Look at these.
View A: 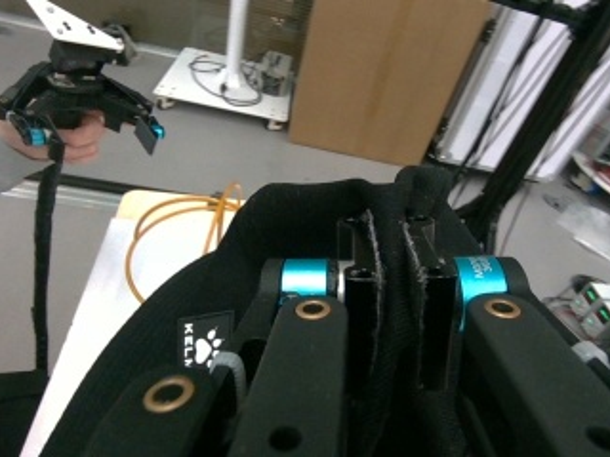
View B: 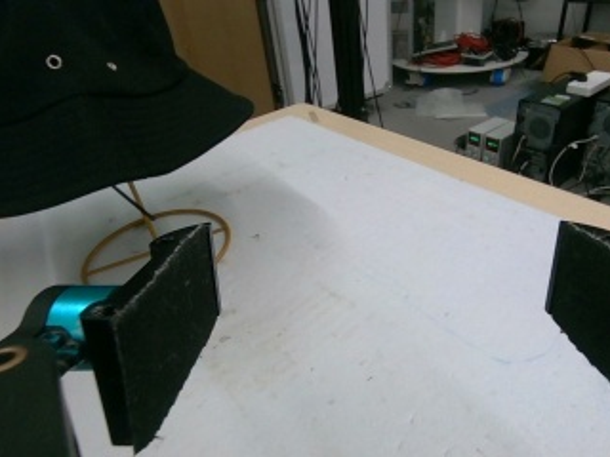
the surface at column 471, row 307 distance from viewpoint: 0.33 m
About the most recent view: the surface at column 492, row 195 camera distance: 0.46 m
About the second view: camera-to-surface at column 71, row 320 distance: 0.08 m
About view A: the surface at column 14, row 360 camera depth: 1.17 m
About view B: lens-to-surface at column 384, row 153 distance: 0.60 m
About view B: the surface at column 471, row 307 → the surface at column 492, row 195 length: 0.19 m
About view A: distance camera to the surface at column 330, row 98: 2.05 m
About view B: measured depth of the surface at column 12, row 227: 0.57 m
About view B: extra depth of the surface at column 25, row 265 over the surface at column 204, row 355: 0.15 m
